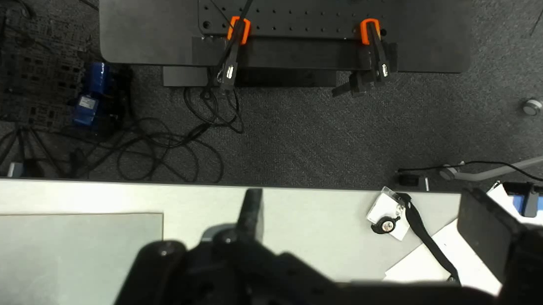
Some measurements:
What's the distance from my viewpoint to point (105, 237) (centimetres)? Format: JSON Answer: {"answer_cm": 60}
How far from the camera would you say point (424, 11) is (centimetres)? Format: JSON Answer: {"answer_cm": 60}
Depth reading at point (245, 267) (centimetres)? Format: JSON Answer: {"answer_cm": 10}
